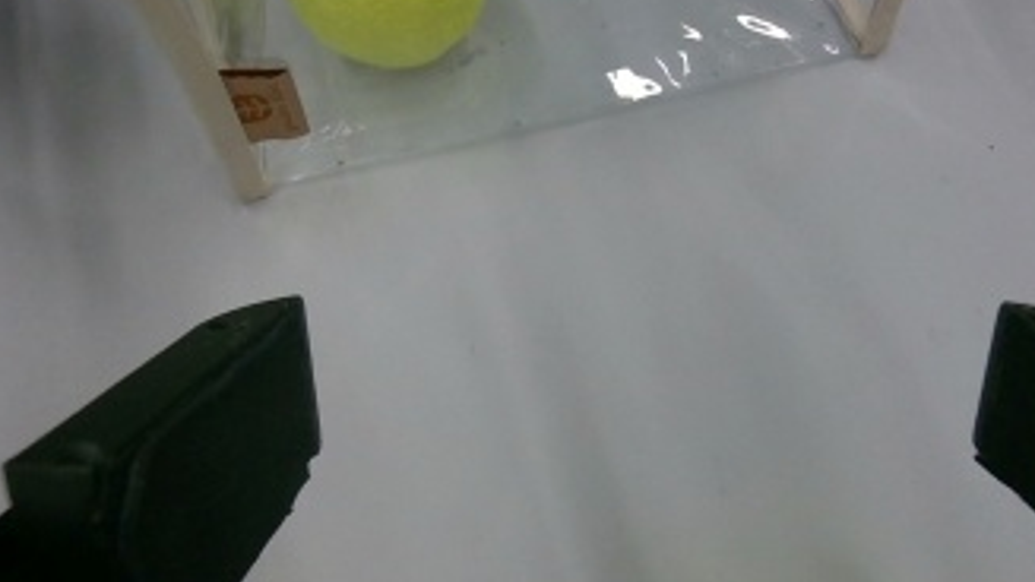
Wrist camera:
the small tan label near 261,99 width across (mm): 18
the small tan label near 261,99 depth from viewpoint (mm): 192
